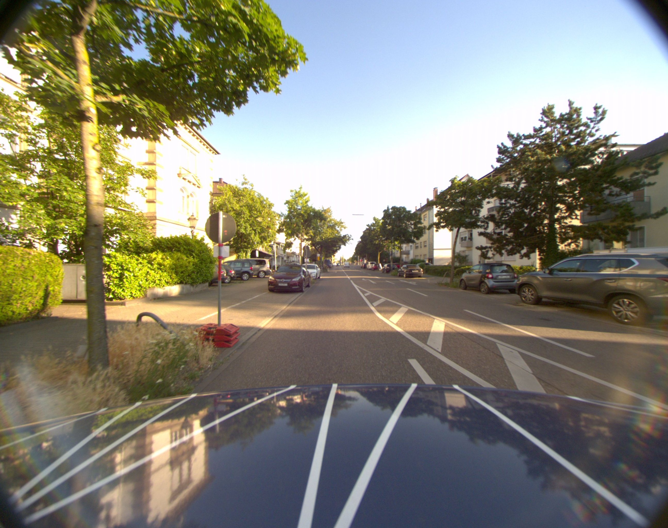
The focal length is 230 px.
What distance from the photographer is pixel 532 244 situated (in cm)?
1532

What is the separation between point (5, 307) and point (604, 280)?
1390cm

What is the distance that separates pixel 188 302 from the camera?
9.33 meters

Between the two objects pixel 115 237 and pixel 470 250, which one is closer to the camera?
pixel 115 237

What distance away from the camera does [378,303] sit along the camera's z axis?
359 inches

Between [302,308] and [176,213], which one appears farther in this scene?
[176,213]

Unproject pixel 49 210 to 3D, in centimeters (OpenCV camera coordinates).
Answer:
(-813, -160, 668)

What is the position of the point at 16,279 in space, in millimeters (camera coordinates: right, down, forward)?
(-6512, 256, 4796)

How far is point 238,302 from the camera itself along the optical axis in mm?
9443

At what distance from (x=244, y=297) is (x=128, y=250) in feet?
19.8

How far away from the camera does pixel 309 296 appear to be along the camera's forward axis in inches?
462

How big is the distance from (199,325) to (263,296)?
4945mm

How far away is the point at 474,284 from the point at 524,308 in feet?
12.2

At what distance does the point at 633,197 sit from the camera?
15050 mm

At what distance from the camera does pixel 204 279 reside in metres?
11.8

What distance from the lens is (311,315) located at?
7471 millimetres

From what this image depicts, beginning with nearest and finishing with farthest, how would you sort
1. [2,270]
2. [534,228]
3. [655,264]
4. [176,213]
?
[2,270] < [655,264] < [534,228] < [176,213]

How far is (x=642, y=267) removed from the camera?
18.6ft

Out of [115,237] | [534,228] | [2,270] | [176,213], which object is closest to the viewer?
[2,270]

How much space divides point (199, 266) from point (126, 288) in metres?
3.63

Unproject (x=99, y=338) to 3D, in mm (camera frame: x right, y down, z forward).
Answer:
(-5006, 1532, 4989)

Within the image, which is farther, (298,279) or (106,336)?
(298,279)

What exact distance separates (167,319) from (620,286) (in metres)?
12.1
